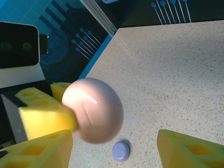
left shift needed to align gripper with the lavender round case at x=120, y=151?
No
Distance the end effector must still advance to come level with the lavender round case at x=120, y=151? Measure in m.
Roughly 0.175 meters
